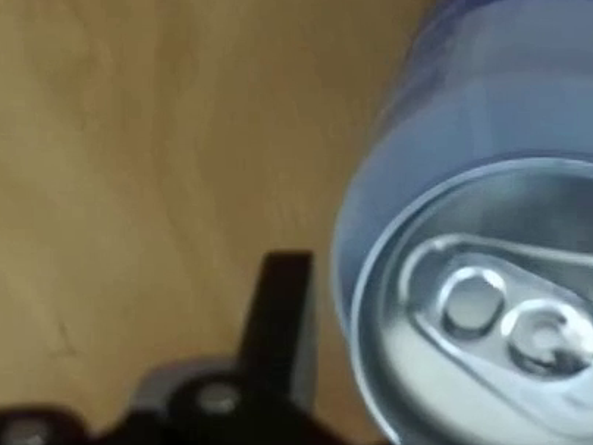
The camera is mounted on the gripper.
The surface at (292, 357) or the surface at (247, 47): which one is nearer the camera?
Options: the surface at (292, 357) | the surface at (247, 47)
the surface at (292, 357)
Please compute the straight-line distance between the surface at (247, 47) and the surface at (292, 357).
Options: 5.7 in | 12.3 in
5.7 in
The surface at (397, 228) — depth?
Options: 6.1 in | 1.4 in | 2.9 in
6.1 in
Does the camera see the surface at (9, 44) at a greater distance than the surface at (62, 401)?
Options: Yes | No
No
If you stretched a string from the surface at (9, 44) straight to the surface at (397, 228), how long would it be?
Options: 5.7 in | 12.3 in
5.7 in
How far back from the lens is the surface at (536, 240)?
Options: 3.0 in | 1.5 in | 6.0 in
6.0 in
